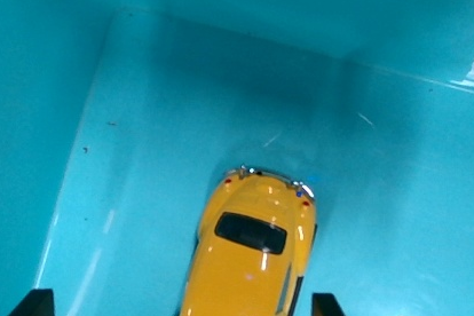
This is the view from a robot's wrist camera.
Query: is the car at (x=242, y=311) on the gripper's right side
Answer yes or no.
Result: yes
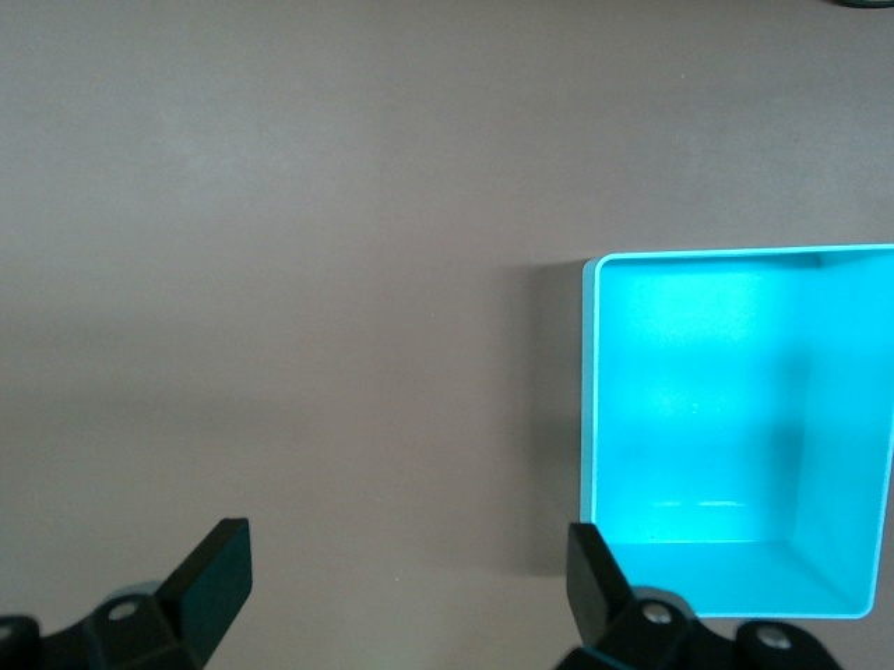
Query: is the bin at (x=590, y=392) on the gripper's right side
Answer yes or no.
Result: yes
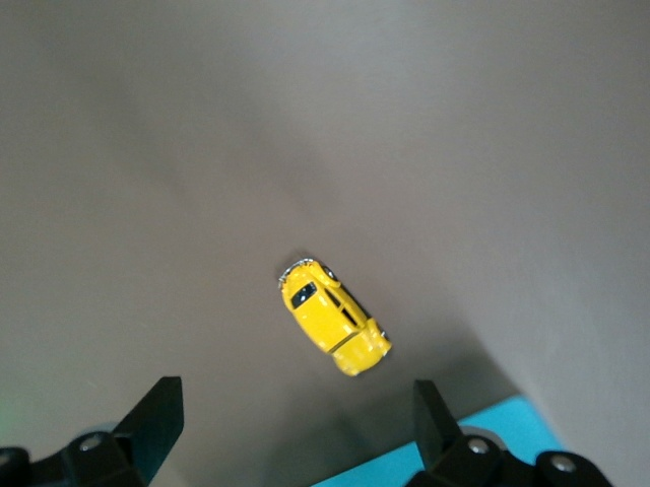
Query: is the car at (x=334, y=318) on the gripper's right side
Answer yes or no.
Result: yes
